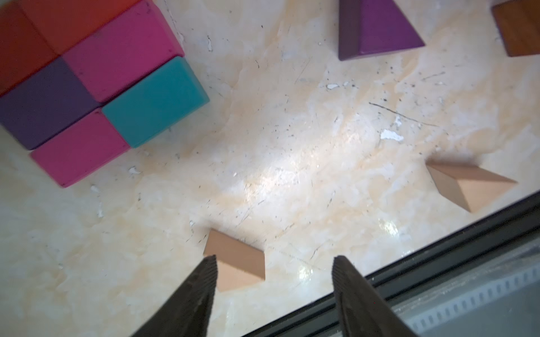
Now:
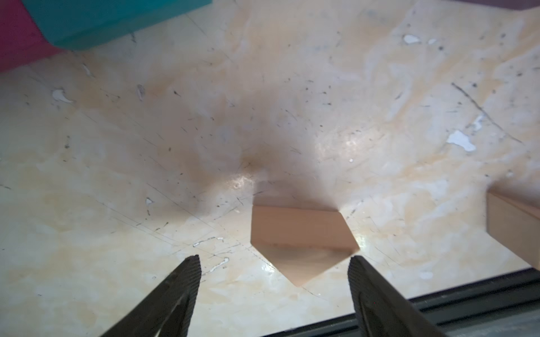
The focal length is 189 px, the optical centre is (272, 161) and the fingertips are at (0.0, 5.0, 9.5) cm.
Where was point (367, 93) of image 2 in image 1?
[314, 123]
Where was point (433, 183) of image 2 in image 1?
[382, 167]
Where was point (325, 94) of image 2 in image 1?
[288, 130]
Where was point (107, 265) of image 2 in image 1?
[171, 274]
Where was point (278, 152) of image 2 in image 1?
[267, 172]
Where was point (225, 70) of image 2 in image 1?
[224, 132]
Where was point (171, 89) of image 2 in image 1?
[195, 151]
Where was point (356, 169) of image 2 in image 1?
[323, 171]
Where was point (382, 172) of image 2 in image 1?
[342, 168]
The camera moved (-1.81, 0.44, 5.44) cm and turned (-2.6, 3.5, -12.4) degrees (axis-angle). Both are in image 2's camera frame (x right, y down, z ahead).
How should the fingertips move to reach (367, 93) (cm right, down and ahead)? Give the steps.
In image 1: (314, 123)
Lens distortion: small
Corrected for the turn = (314, 123) rotated by (2.6, -3.5, 12.4) degrees = (310, 123)
Disparity in x = 310 - 367 = -57 px
Pixels from centre = 310 - 272 = 38 px
Depth = (focal length * move right - pixels from centre * move ahead) / disparity = (189 * (-1.81) - 38 * 5.44) / (-57) = (-342.09 - 206.72) / (-57) = -548.81 / (-57) = 9.6 cm
Right of the camera: about 4.8 cm
Down from the camera: about -3.3 cm
Offset = (right, down, depth) - fingertips = (4.8, -3.3, 9.6) - (0.0, 5.0, 9.5) = (4.8, -8.3, 0.1) cm
Between the fingers? no
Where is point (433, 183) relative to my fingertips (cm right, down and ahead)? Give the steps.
In image 1: (382, 167)
Lens distortion: small
Corrected for the turn = (382, 167) rotated by (2.6, -3.5, 12.4) degrees = (364, 180)
Disparity in x = 364 - 433 = -69 px
Pixels from centre = 364 - 272 = 92 px
Depth = (focal length * move right - pixels from centre * move ahead) / disparity = (189 * (-1.81) - 92 * 5.44) / (-69) = (-342.09 - 500.48) / (-69) = -842.57 / (-69) = 12.2 cm
Right of the camera = (x - centre x) * depth / focal length = (433 - 272) * 12.2 / 189 = 10.4 cm
Down from the camera = (y - centre y) * depth / focal length = (183 - 161) * 12.2 / 189 = 1.4 cm
Offset = (right, down, depth) - fingertips = (10.4, 1.4, 12.2) - (0.0, 5.0, 9.5) = (10.4, -3.6, 2.7) cm
Between the fingers? no
